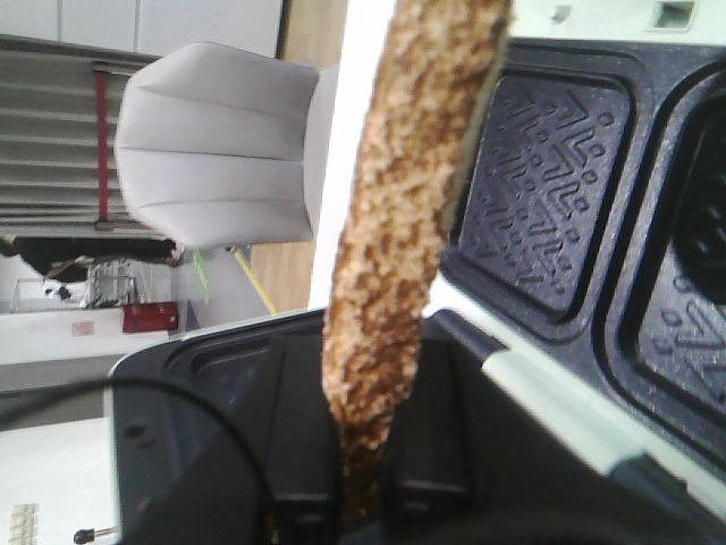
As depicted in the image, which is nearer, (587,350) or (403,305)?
(403,305)

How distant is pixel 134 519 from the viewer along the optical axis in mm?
186

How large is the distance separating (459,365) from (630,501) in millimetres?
36

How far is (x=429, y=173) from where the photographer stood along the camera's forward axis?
0.077 meters

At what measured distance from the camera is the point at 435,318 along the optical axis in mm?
324

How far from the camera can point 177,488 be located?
0.232 feet

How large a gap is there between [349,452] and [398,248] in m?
0.036

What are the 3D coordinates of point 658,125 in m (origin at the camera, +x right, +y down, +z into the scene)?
(0.112, -0.046, 0.214)

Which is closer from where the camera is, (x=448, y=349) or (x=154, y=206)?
(x=448, y=349)

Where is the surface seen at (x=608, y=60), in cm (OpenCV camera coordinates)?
(10.2, -7.8, 23.3)

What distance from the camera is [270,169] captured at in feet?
4.884

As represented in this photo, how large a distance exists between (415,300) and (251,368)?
21.9cm

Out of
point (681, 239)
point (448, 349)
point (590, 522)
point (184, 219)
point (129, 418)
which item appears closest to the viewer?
point (590, 522)

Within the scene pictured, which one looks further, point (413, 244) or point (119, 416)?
point (119, 416)

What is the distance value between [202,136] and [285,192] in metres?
0.250

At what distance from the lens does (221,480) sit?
71 mm

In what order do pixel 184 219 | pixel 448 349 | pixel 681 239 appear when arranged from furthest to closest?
pixel 184 219 → pixel 681 239 → pixel 448 349

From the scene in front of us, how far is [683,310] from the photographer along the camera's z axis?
0.209m

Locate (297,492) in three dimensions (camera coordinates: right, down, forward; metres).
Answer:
(-0.009, 0.032, 0.074)

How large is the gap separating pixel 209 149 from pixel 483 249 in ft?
4.080

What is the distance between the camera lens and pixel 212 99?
1.375 metres

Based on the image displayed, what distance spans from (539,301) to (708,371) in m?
0.081

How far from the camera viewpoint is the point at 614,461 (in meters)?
0.211
